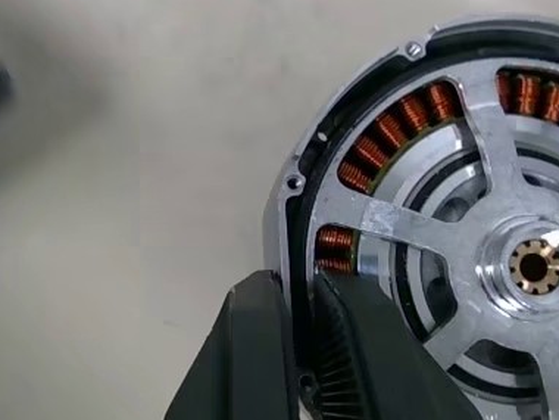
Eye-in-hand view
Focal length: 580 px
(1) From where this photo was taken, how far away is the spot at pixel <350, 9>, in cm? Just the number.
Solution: 18.0
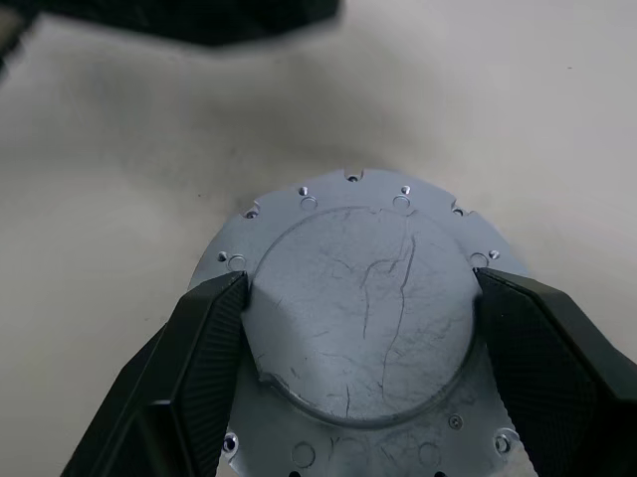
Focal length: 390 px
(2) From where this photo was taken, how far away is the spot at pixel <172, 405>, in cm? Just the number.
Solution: 5.6
